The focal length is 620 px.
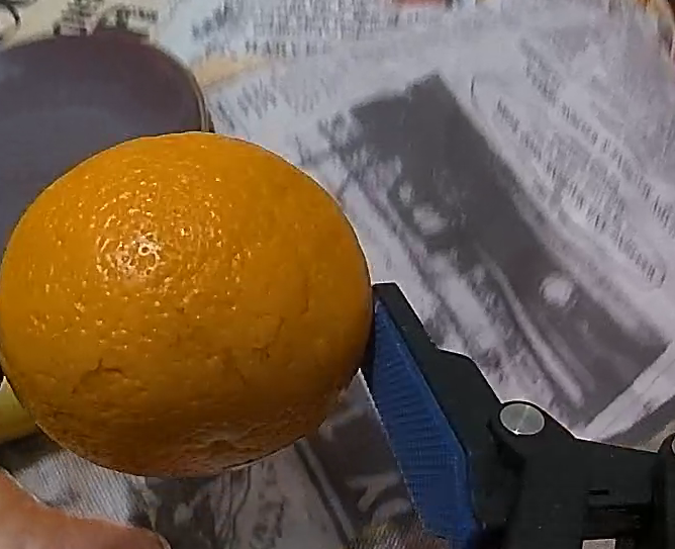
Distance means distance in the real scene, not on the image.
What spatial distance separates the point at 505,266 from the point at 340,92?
0.12 metres

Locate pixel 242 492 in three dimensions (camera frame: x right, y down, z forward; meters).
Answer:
(-0.025, 0.067, 0.182)

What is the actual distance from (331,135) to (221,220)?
0.622 feet

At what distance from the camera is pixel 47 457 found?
18.4cm

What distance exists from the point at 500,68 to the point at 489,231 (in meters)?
0.10

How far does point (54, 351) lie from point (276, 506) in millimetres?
112

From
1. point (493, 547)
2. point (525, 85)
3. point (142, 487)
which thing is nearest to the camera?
point (493, 547)

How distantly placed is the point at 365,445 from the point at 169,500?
61 mm

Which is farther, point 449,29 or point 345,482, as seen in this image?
point 449,29

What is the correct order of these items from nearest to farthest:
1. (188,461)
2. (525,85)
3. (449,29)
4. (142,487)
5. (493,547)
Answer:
1. (493,547)
2. (188,461)
3. (142,487)
4. (525,85)
5. (449,29)

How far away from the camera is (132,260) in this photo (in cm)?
8.7

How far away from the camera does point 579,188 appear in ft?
0.88

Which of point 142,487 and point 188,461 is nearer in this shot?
point 188,461

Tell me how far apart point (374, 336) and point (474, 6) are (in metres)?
0.30

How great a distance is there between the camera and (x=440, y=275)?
234mm

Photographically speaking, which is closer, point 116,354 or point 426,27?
point 116,354

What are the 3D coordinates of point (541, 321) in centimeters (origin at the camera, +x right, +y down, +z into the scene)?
(7.8, 2.0, 23.2)

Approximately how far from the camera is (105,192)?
0.09 m

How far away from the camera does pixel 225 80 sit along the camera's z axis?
0.978 ft

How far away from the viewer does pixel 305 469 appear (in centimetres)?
18.6

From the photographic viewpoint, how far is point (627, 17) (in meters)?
0.35

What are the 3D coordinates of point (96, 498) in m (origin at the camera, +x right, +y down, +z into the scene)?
(-0.070, 0.073, 0.178)

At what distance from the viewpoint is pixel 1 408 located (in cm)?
16.6
